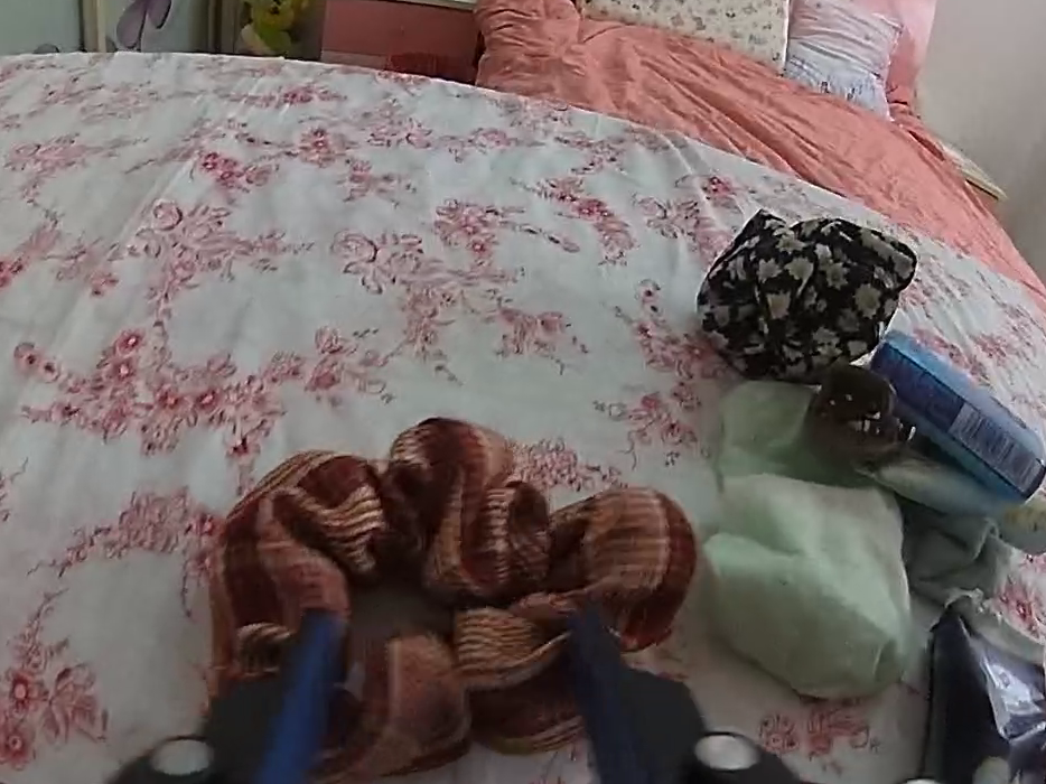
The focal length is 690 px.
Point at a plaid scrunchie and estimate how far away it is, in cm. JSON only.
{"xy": [437, 521], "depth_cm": 13.6}
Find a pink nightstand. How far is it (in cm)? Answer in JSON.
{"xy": [412, 26], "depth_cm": 154.8}
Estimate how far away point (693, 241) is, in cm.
28.9
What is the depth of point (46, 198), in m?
0.234
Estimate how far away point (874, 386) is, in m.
0.176
